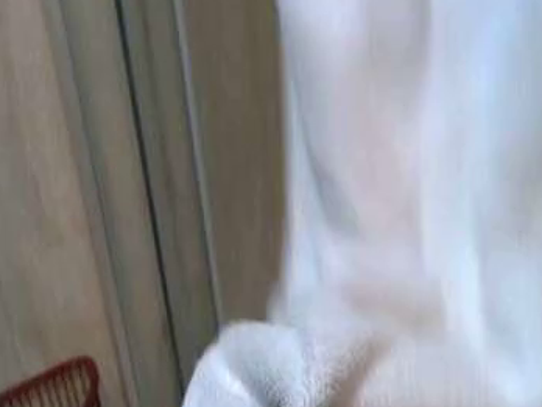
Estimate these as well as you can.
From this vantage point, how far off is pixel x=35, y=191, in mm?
800 millimetres.
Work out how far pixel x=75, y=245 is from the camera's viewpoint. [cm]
84.2 centimetres.
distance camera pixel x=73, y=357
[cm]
87.8 centimetres.
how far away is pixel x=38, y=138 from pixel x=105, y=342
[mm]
282 millimetres.
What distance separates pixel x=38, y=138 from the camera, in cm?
78.8 centimetres.
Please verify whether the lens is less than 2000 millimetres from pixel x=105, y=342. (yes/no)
Yes.
